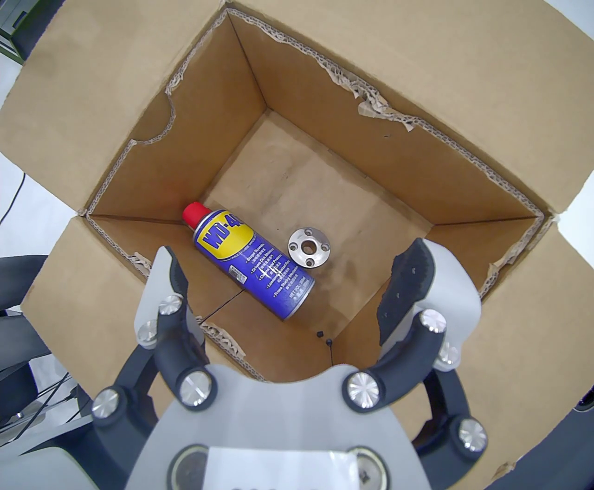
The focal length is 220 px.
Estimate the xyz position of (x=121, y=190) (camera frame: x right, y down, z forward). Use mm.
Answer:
(-164, -44, 210)

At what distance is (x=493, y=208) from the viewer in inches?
6.73

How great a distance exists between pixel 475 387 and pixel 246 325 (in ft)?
0.626

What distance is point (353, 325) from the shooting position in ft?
0.941

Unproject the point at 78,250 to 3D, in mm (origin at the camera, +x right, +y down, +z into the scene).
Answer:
(-187, 12, 187)

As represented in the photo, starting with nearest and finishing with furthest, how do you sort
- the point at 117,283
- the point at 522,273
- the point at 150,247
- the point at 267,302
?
the point at 522,273 → the point at 117,283 → the point at 150,247 → the point at 267,302

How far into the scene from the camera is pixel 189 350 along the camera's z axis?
70 millimetres

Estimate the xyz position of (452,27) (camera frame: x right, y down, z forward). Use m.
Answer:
(0.112, -0.145, 0.137)

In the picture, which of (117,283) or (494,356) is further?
(117,283)

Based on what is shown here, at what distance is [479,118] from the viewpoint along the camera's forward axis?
139 mm

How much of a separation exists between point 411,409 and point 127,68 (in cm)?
35.1

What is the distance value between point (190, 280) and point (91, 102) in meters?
0.180

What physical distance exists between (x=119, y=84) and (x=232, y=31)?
109 mm

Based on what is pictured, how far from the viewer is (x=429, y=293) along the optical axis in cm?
7.1

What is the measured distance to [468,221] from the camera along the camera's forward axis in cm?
21.6

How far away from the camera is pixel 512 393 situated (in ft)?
0.469

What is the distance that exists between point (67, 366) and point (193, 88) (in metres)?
0.279

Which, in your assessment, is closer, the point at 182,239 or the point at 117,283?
the point at 117,283

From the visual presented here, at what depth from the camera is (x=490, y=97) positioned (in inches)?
5.37

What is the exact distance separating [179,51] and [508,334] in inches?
13.17

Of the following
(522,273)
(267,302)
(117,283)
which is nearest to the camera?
(522,273)

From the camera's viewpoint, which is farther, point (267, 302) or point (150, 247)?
point (267, 302)

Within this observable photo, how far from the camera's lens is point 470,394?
147 mm
